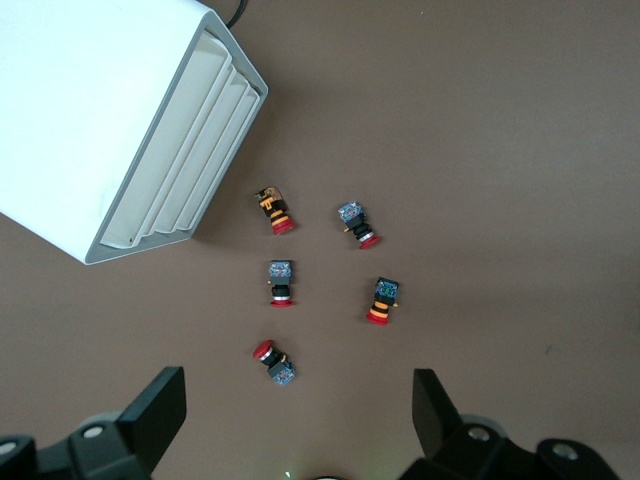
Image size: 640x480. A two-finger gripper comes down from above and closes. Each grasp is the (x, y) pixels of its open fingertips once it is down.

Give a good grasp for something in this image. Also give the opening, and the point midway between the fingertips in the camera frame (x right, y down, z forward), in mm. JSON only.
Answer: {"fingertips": [[262, 216], [290, 202]], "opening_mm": 53, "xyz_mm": [-78, -59, 652]}

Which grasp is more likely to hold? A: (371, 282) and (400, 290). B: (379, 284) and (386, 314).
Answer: A

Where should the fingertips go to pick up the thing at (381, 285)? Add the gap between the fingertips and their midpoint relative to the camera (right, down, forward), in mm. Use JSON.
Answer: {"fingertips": [[367, 295], [398, 304]], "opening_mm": 54, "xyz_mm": [101, 94, 660]}

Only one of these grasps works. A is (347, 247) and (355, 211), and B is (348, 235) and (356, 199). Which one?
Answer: B

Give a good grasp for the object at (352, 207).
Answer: [[344, 233], [371, 217]]

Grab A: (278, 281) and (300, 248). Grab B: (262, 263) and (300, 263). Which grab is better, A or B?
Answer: B

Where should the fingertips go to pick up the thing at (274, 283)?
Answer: [[266, 283], [296, 284]]

